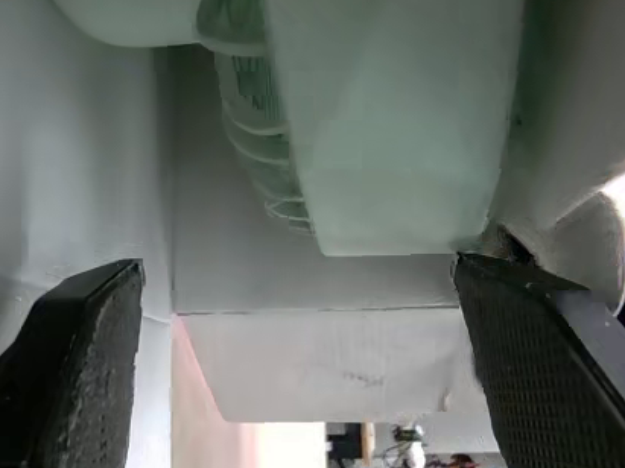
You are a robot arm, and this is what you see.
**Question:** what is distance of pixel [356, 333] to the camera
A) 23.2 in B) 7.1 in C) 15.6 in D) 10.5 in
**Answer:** B

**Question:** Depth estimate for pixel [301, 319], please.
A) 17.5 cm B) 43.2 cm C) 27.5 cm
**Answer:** A

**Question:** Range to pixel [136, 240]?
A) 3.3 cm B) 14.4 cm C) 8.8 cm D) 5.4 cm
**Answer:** B

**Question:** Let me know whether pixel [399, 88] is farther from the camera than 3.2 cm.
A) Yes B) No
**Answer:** A

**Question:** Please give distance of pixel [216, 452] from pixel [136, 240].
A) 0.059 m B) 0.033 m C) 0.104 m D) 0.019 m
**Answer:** C

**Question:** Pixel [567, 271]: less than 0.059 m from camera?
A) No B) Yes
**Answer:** A

